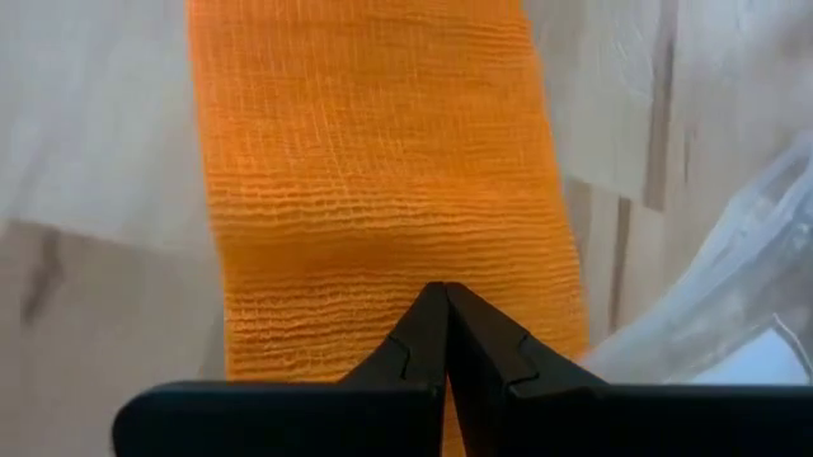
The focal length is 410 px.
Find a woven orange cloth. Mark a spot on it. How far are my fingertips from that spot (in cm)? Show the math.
Where the fingertips would meet: at (447, 303), depth ≈ 11.0 cm
Woven orange cloth: at (382, 182), depth ≈ 9.9 cm
Ahead = object depth - fingertip depth = 9.9 - 11.0 = -1.1 cm
Right of the fingertips ≈ -1.6 cm
Down from the fingertips ≈ -3.1 cm
Distance = √(ahead² + right² + down²) = √((-1.1)² + (-1.6)² + (-3.1)²) = 3.7 cm
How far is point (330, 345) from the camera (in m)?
0.092
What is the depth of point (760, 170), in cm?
14.5
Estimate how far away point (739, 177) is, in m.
0.141
